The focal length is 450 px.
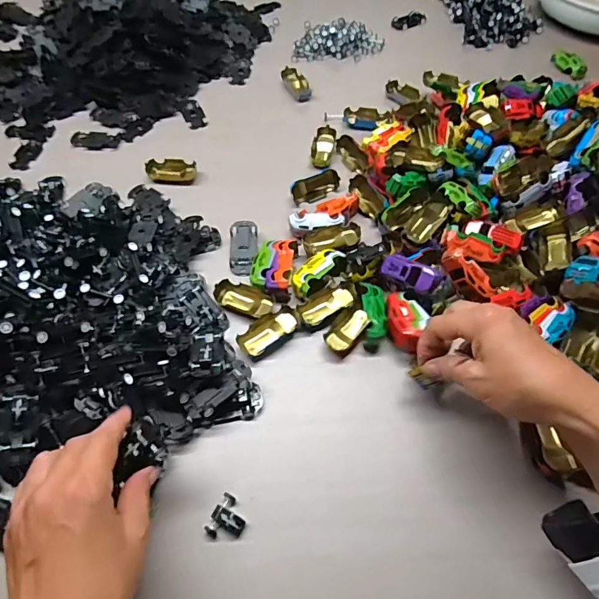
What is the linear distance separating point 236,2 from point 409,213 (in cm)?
58.9

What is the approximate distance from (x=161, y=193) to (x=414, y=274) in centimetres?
32.4

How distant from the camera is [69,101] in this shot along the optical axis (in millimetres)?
646

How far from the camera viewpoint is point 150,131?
62.3cm

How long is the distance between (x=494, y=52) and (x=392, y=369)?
601 millimetres

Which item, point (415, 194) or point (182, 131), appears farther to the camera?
point (182, 131)

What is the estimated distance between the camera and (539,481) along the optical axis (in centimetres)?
37.2

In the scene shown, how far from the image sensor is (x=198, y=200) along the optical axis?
0.55 meters

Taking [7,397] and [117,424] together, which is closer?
[117,424]

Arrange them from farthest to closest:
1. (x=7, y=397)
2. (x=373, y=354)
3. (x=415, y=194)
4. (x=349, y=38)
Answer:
1. (x=349, y=38)
2. (x=415, y=194)
3. (x=373, y=354)
4. (x=7, y=397)

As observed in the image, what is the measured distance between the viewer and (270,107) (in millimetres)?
657

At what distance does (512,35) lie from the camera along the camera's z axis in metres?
0.74

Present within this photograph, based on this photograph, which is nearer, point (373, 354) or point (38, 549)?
point (38, 549)

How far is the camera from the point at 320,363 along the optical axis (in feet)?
1.43

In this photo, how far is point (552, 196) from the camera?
52.1 centimetres

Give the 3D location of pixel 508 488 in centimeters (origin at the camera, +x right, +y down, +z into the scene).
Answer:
(17.5, 15.8, 37.2)

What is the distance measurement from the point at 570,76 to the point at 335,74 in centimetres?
36.2

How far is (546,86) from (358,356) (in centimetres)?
43.5

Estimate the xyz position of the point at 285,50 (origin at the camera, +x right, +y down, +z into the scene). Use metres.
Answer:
(-0.023, -0.409, 0.730)

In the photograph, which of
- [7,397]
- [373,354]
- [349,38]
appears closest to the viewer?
[7,397]

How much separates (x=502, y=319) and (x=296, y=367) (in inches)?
7.62

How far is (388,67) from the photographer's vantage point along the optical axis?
703 mm

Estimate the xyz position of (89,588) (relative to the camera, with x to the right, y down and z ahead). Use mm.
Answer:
(-116, 160, 247)
